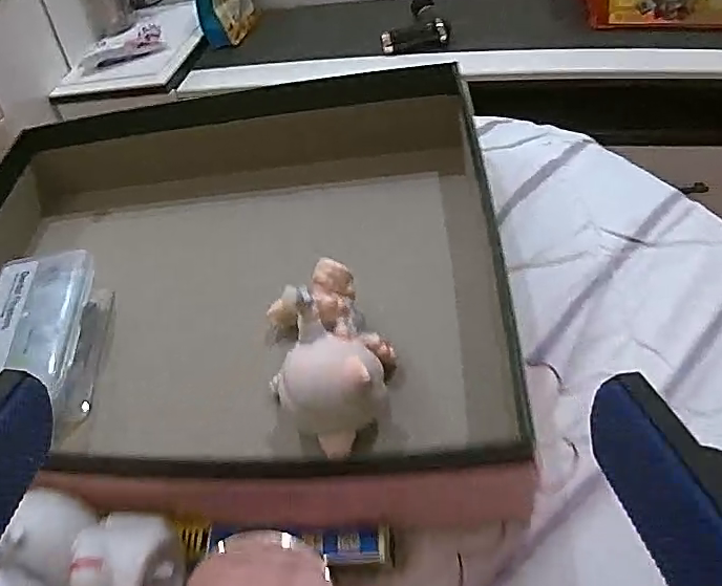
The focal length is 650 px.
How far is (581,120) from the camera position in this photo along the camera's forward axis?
104.2 centimetres

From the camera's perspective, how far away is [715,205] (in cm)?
110.5

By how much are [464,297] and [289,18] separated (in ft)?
3.906

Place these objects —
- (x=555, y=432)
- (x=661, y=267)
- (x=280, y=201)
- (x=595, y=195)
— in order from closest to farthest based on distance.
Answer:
(x=555, y=432) < (x=661, y=267) < (x=595, y=195) < (x=280, y=201)

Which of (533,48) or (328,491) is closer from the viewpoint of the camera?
(328,491)

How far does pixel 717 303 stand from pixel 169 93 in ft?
3.592

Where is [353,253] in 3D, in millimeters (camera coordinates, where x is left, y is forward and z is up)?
(4, 322, 20)

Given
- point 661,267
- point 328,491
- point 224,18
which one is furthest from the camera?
point 224,18

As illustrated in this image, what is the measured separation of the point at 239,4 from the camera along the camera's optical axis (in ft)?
4.057

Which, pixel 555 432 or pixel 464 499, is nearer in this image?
pixel 464 499

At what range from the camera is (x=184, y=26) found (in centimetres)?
125.0

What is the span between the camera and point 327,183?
0.362 meters

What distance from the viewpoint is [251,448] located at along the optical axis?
25.2 centimetres

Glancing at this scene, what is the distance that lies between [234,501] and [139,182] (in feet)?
0.794

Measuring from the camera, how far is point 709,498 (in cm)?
7.5

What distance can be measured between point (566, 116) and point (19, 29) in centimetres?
104.7

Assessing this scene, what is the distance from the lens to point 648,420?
3.64 inches

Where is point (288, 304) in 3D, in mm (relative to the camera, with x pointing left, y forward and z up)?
(32, 282, -5)

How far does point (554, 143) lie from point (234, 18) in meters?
1.064

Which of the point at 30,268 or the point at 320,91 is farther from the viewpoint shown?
the point at 320,91

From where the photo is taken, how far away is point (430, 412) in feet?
0.826

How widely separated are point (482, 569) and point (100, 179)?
1.033ft

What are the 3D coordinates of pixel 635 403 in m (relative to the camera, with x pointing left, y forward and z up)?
(-0.044, 0.097, -0.019)
